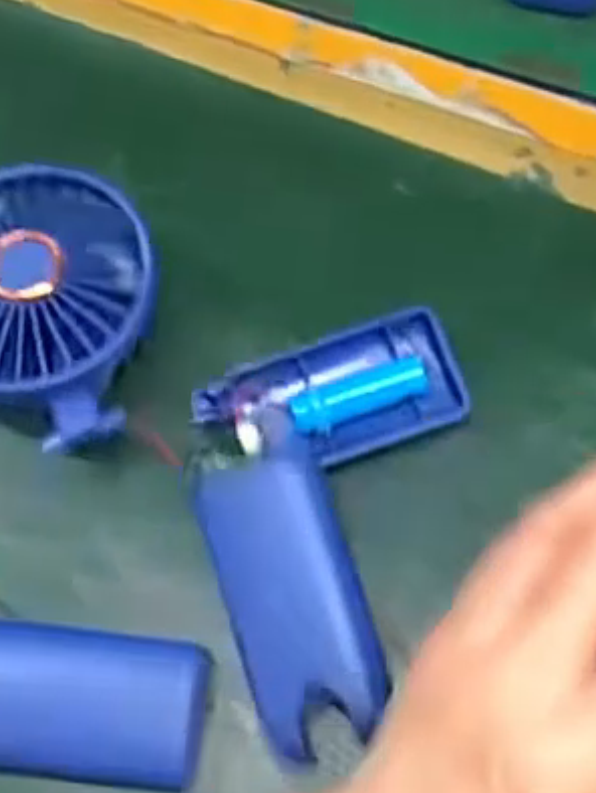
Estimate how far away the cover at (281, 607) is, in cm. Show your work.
Opposite edges: (222, 462), (313, 762)
Real size: about 10.1 cm
Apparent size = sqrt((313 - 222)^2 + (762 - 462)^2) = 313 px
Focal length: about 1160 px
Depth = focal length * real size / apparent size = 1160 * 10.1 / 313 = 37.4 cm
